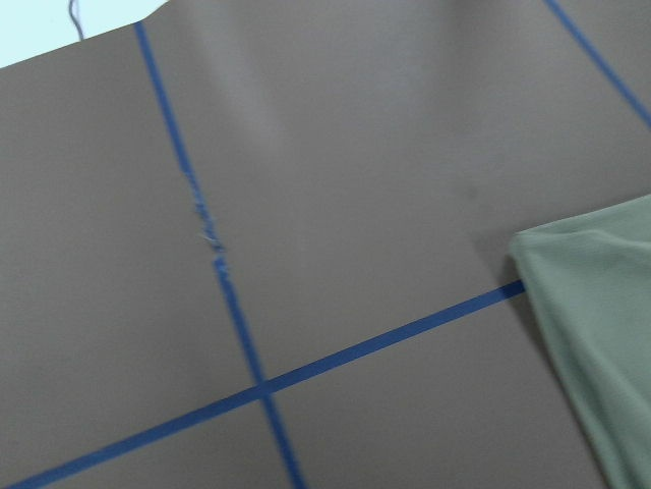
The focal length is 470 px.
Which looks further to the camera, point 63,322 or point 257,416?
point 63,322

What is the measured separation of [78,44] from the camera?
47.8 cm

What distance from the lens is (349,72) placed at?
445mm

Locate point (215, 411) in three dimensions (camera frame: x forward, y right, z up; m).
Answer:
(0.338, -0.079, -0.117)

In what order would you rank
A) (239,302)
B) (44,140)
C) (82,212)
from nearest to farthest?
(239,302) < (82,212) < (44,140)

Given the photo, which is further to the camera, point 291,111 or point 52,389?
point 291,111

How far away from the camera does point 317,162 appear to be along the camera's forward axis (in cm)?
41.1

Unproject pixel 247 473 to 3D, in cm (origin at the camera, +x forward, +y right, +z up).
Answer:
(32.3, -5.4, -15.4)

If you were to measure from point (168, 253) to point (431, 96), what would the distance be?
0.27m

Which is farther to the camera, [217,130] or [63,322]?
[217,130]

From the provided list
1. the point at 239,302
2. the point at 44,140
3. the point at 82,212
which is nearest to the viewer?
the point at 239,302

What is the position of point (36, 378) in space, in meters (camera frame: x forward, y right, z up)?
(0.356, -0.219, -0.099)

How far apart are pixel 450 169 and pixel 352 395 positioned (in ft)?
0.66

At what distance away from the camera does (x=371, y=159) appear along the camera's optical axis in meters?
0.41

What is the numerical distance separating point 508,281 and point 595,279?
6.4cm

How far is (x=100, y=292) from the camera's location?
37.8cm

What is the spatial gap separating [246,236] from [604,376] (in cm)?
28.5

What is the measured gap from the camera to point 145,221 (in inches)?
15.70

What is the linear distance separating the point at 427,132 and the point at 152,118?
0.25 metres

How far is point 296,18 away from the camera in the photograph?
0.47m

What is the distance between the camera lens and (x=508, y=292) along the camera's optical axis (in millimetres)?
357

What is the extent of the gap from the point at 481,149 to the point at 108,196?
32.5 centimetres

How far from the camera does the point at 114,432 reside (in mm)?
338
